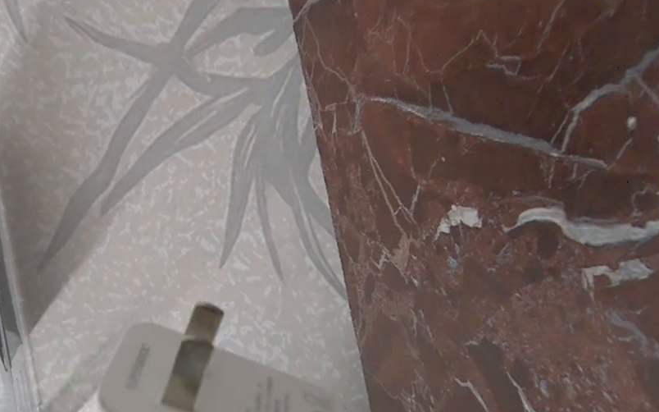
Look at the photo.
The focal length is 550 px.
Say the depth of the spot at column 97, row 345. 0.565 m
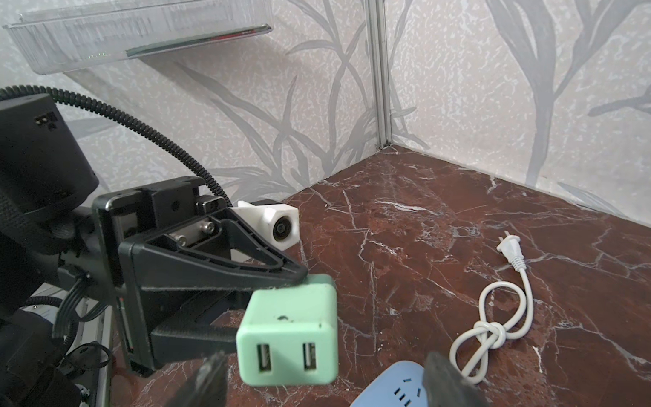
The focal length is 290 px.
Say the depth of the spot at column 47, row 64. 0.382 m
